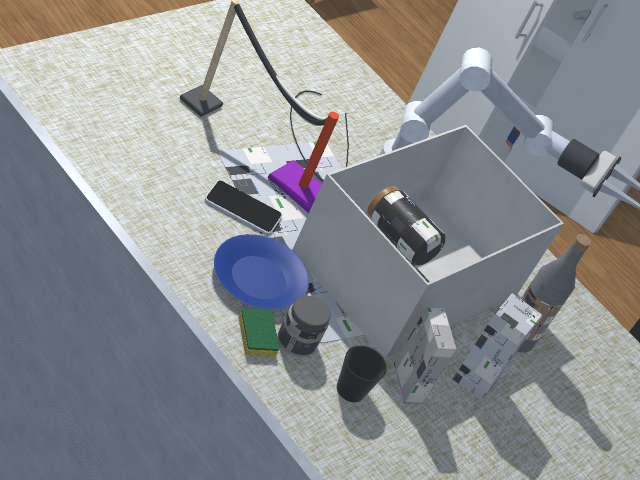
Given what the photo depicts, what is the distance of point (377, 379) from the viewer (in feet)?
7.782

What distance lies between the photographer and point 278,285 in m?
2.560

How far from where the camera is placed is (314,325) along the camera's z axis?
2395mm

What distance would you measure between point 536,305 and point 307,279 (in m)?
0.450

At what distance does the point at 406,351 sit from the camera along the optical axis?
2.474m

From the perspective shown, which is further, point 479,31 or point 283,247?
point 479,31

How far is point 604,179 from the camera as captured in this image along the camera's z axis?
291.7cm

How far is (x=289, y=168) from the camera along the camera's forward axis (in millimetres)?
2786

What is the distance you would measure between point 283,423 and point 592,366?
0.721 metres

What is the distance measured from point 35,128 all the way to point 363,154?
854 mm

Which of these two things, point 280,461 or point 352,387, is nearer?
point 280,461

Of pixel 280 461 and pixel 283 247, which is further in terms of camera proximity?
pixel 283 247

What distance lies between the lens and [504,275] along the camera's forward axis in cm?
262.3

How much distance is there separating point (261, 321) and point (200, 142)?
0.502 metres

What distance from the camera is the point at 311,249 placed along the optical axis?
8.516ft

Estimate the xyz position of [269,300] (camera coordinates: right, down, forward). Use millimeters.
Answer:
(-97, 116, 2522)

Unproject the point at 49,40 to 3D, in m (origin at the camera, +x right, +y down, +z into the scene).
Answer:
(-0.585, -0.431, 2.843)
